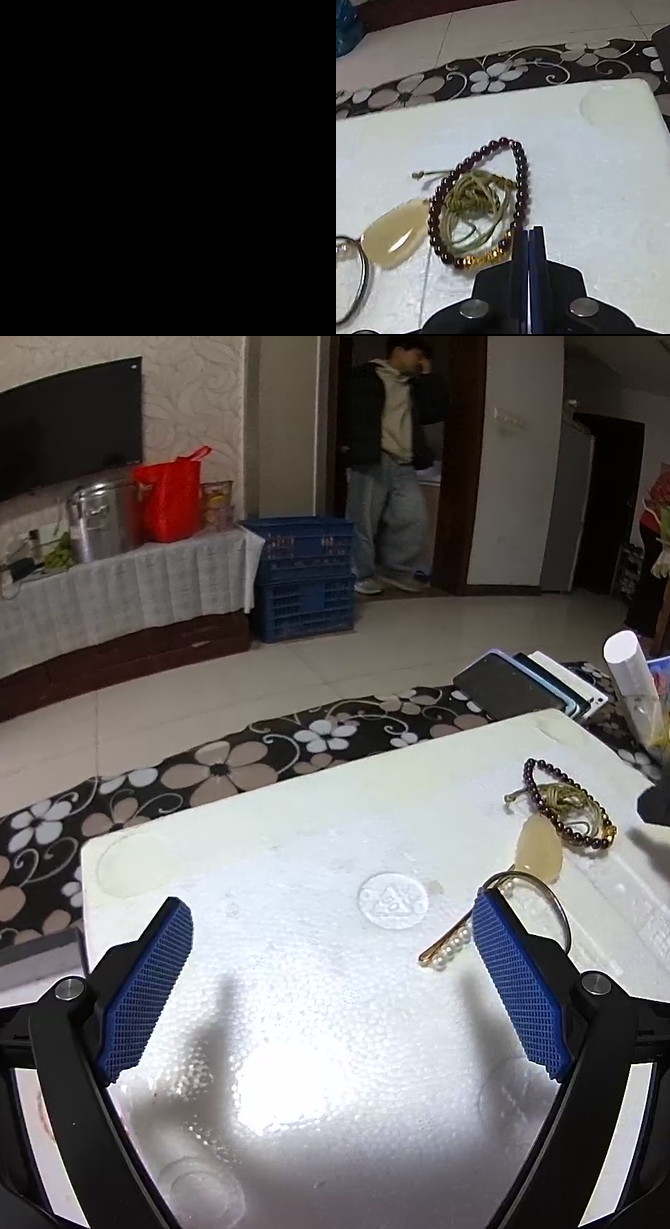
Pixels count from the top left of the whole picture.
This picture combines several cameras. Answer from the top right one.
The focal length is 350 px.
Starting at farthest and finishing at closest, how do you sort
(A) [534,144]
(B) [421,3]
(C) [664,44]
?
(B) [421,3]
(C) [664,44]
(A) [534,144]

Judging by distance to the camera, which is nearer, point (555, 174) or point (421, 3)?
point (555, 174)

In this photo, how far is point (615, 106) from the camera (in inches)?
7.66

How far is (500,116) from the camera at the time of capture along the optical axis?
0.209m

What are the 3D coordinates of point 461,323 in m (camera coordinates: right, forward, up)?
(-0.009, 0.072, -0.034)

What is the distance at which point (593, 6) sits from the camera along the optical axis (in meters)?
1.360

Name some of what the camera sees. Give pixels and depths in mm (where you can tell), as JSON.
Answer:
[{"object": "white foam board", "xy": [357, 143], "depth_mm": 222}, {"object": "dark bead bracelet", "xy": [519, 163]}, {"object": "pale yellow stone pendant", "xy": [396, 235], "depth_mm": 159}]

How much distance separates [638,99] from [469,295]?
0.470 feet

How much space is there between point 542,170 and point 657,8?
1.417 meters

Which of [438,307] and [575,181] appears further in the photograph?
[575,181]

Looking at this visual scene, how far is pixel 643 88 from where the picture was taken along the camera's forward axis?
200mm

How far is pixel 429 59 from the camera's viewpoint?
1324mm

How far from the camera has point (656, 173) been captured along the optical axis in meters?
0.160

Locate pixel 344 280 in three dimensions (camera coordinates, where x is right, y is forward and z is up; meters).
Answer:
(-0.079, 0.157, -0.056)

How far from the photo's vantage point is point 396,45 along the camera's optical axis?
4.835 feet

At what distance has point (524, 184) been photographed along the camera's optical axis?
166mm

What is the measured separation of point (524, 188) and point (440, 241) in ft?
0.151

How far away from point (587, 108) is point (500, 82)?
8.31 inches
